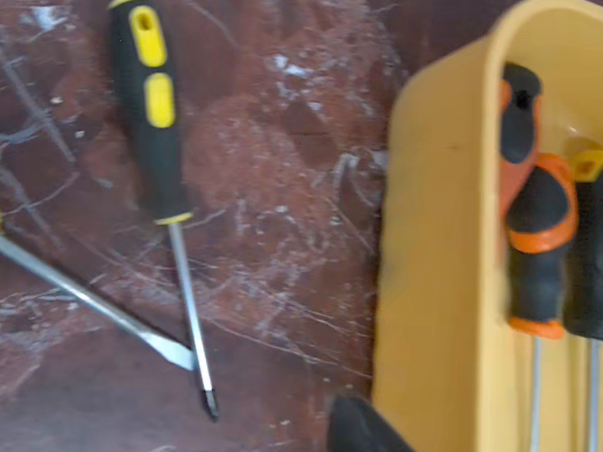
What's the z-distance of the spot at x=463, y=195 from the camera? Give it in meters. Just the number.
0.214
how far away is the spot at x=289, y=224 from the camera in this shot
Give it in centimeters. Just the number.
24.0
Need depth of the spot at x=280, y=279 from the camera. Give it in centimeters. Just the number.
23.6
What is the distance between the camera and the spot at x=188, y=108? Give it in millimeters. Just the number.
213
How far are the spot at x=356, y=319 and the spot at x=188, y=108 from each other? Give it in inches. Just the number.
4.5
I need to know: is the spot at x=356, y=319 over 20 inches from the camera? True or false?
False.
